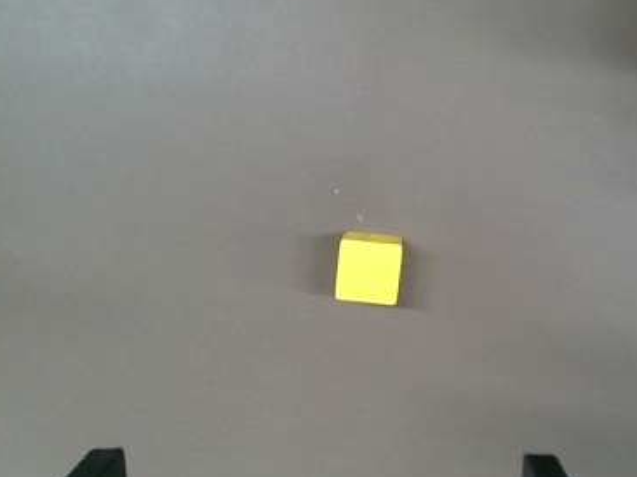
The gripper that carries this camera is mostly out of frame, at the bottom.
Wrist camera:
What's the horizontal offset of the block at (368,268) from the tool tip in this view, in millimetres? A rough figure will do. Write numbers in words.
Right: nine millimetres.
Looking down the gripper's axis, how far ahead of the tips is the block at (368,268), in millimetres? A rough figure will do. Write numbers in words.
Three hundred seventy-one millimetres.
